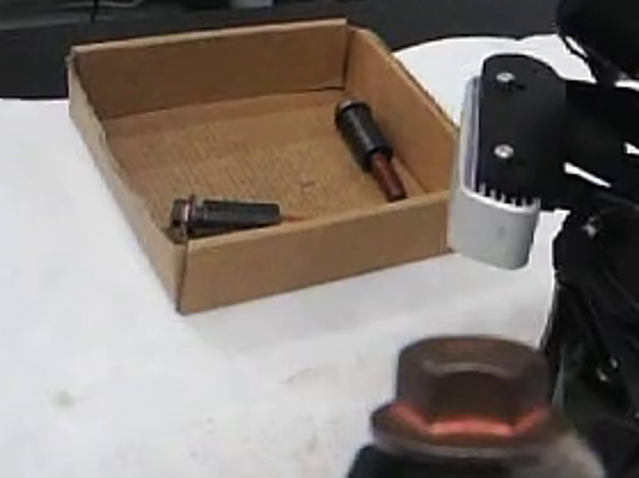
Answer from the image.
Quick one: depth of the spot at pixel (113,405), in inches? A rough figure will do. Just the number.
17
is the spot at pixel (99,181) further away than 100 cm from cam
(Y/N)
N
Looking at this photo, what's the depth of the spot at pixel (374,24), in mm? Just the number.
702
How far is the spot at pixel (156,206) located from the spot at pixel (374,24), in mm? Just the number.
232
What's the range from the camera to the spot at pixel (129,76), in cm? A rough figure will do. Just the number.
58
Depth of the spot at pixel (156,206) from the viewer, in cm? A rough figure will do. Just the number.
54
